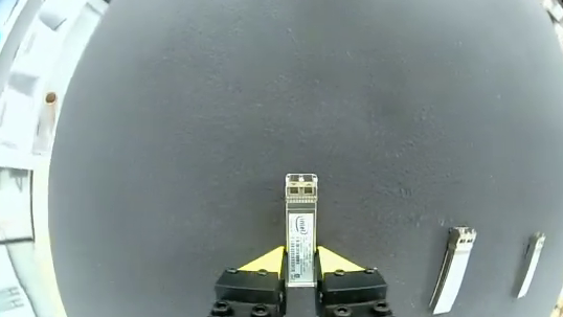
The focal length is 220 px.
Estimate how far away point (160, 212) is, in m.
0.115
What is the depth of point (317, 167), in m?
0.112
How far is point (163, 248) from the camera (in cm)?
11.2
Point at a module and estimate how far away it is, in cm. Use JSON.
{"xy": [300, 238], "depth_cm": 9.7}
